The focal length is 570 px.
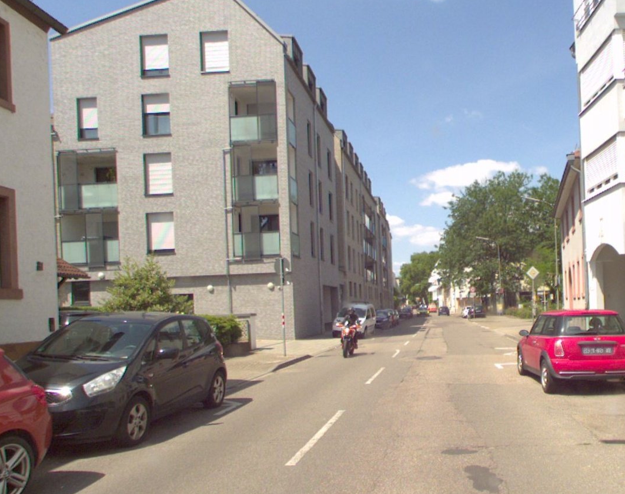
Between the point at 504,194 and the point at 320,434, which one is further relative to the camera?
the point at 504,194

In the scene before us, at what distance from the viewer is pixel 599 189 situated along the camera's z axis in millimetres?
16336

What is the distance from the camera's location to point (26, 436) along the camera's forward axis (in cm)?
559

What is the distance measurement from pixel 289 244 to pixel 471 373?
56.0 feet

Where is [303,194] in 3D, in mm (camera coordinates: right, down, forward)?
(-169, -2705, 31772)

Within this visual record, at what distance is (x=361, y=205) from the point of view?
55938 mm

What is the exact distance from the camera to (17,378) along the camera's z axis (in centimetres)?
552

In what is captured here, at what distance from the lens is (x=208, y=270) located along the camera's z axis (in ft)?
95.4

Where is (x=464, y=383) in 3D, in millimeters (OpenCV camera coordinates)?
(3026, 2628, 10679)

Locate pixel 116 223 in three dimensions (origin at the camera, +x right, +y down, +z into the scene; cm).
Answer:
(-986, -108, 3251)

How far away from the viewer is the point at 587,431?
6226 mm

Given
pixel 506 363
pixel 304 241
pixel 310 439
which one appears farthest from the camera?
pixel 304 241

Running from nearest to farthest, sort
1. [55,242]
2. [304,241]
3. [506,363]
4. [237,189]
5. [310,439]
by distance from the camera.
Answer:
[310,439] < [55,242] < [506,363] < [237,189] < [304,241]

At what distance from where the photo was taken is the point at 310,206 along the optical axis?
109 ft

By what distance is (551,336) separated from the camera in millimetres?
9042

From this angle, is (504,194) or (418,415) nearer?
(418,415)

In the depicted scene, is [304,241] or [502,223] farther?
[502,223]

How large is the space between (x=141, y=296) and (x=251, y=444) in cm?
1489

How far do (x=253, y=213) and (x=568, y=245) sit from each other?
16623 mm

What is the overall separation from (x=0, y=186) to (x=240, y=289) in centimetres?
1846

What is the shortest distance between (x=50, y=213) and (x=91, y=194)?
19703 millimetres

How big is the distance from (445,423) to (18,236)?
26.6 ft

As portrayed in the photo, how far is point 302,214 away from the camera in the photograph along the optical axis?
102 ft
